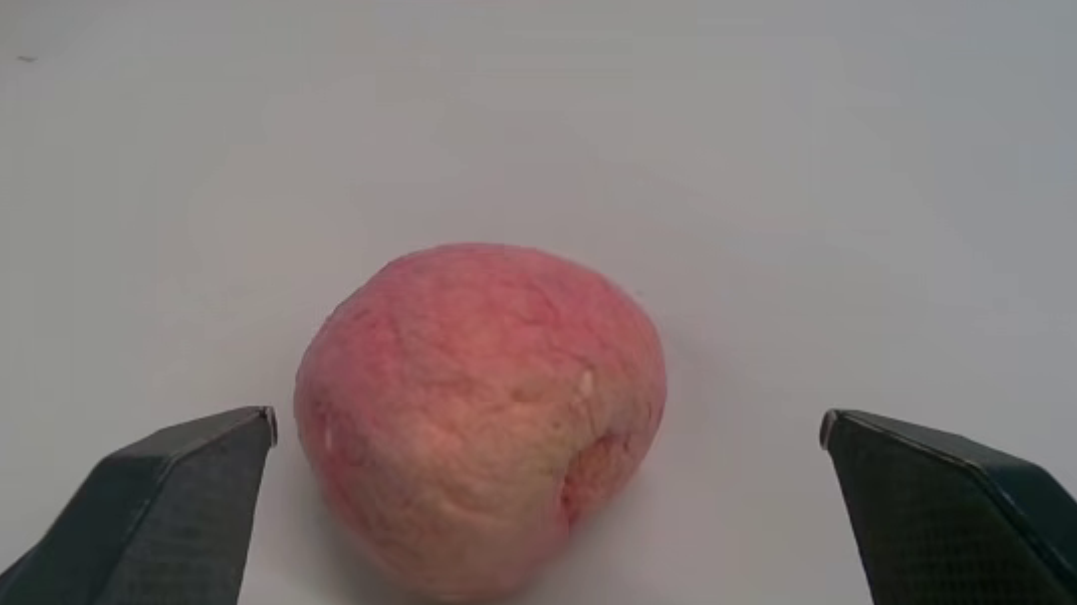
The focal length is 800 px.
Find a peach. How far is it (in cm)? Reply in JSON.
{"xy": [479, 394], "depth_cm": 11.8}
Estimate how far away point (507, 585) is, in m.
0.13
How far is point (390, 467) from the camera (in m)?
0.12
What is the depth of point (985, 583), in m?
0.07
